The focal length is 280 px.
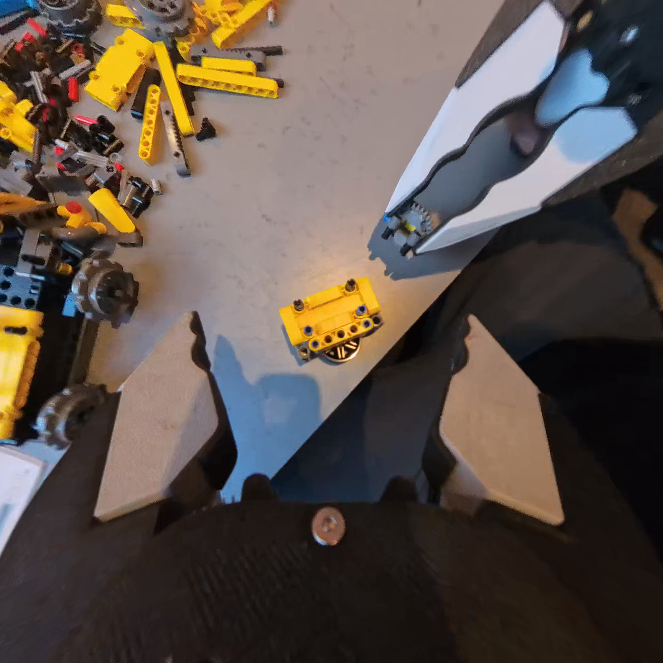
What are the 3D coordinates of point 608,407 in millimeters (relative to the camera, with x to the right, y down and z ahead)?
(203, 56, 204)

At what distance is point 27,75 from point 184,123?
4.58 inches

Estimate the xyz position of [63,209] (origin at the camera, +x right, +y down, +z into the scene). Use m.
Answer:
(-0.171, -0.078, 0.178)

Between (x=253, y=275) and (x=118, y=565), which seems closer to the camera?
(x=118, y=565)

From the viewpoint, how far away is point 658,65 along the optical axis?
11.1 cm

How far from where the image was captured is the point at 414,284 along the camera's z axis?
0.21 metres

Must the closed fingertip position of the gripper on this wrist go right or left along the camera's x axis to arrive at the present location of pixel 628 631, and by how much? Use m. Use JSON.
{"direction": "right", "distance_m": 0.045}

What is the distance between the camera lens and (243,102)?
0.21 m

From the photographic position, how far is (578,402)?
8.66 inches

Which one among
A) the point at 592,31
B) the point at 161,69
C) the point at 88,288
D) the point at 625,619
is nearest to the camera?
the point at 625,619

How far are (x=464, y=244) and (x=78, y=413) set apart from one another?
291 millimetres

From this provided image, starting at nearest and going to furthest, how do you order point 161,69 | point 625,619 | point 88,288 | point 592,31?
point 625,619 < point 592,31 < point 88,288 < point 161,69

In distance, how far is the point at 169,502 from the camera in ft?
0.19

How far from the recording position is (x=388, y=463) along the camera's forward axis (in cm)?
29.2

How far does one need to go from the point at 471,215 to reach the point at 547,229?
22.6cm

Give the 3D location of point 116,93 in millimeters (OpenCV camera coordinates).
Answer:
(-155, -172, 200)

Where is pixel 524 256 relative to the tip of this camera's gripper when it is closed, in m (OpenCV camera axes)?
(0.209, -0.066, 0.149)

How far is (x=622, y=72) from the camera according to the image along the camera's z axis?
119 mm

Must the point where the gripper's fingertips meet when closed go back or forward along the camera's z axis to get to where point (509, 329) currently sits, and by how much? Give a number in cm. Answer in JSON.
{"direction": "forward", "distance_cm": 14.5}

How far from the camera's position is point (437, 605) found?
4.1 centimetres

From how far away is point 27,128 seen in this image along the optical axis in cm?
19.6

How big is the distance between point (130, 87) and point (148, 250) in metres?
0.12

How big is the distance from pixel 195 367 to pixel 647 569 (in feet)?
0.37

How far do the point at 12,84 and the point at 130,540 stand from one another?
0.32m

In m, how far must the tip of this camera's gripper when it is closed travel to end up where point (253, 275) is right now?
0.08

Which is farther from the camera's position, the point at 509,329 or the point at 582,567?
the point at 509,329

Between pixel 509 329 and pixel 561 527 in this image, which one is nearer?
pixel 561 527
